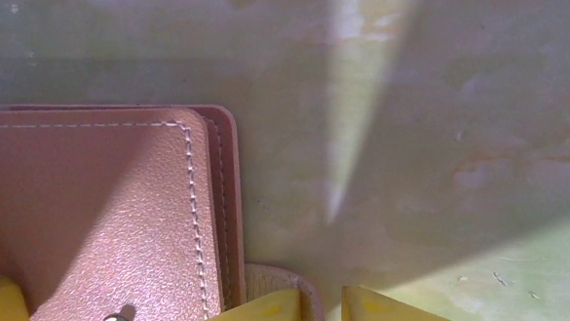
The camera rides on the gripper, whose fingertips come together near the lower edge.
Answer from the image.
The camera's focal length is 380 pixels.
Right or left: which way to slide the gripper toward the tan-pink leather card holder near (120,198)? Left
